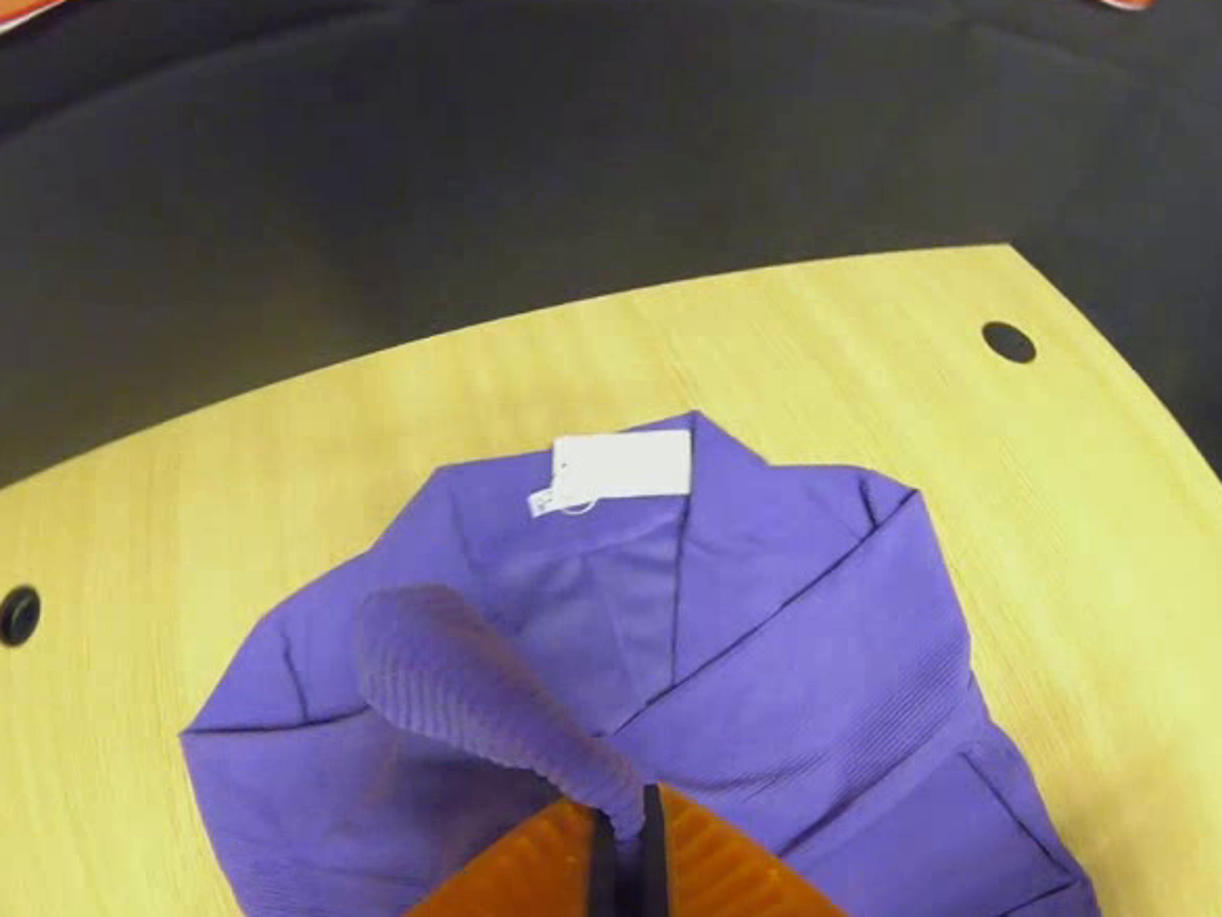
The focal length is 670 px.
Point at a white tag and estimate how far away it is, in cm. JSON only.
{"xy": [625, 464], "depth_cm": 44.3}
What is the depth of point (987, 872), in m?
0.307
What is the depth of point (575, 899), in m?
0.096
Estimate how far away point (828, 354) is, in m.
0.503
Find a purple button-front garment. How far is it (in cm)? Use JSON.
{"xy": [700, 642], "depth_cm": 38.3}
